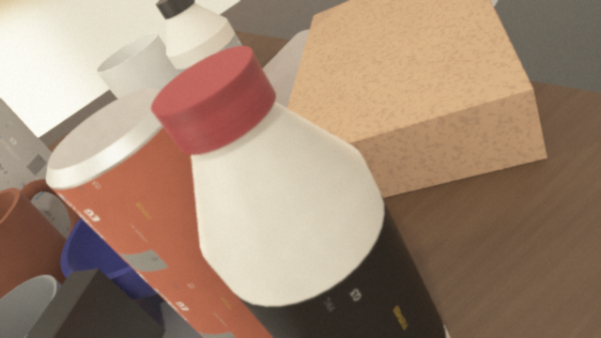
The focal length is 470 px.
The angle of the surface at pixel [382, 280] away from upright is 0 deg.
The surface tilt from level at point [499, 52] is 0 deg.
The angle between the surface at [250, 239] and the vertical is 28 deg.
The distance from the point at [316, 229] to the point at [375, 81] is 189 mm.
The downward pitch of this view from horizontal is 32 deg.
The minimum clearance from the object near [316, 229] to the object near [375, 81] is 74 mm.
